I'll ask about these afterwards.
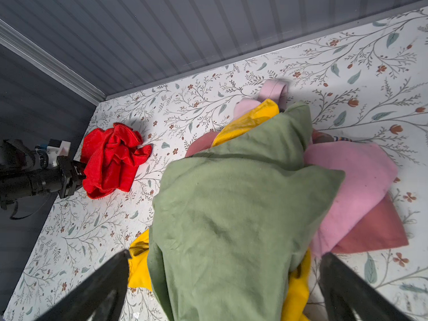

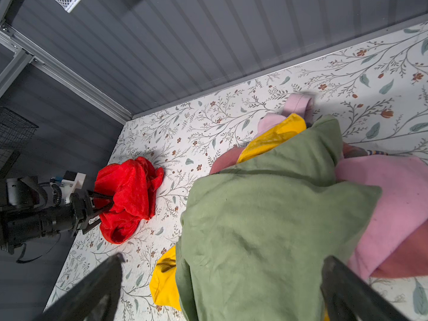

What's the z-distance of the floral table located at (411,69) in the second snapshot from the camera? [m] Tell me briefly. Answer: About 0.316 m from the camera.
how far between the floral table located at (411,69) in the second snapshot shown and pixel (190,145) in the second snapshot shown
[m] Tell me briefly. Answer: Looks like 0.485 m.
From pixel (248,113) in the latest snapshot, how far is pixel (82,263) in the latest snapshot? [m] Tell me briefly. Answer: Roughly 0.652 m.
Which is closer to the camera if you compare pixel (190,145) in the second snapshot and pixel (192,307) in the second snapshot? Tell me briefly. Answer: Looks like pixel (192,307) in the second snapshot.
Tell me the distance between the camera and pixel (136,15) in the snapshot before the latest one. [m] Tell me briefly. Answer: About 0.492 m from the camera.
